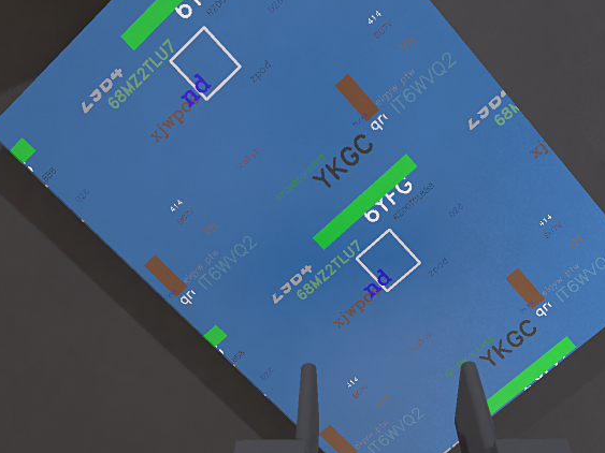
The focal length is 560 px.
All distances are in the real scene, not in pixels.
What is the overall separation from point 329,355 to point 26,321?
0.118 metres

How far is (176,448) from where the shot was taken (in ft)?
0.763

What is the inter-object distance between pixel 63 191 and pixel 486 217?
0.475 feet

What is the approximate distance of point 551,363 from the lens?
20.5cm

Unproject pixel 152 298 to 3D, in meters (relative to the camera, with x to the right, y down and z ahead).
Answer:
(-0.058, 0.028, 0.219)

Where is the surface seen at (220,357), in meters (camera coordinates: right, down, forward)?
(-0.032, 0.052, 0.224)

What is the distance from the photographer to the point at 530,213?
7.61 inches

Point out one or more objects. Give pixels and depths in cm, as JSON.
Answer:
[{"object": "book", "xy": [326, 189], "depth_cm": 19.3}]

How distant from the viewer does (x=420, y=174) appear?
0.627ft

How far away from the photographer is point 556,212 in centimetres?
19.3

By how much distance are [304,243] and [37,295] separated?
106 millimetres

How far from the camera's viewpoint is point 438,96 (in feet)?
0.608

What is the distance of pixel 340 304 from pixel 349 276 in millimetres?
11

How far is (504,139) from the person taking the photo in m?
0.188

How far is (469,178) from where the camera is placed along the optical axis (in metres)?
0.191
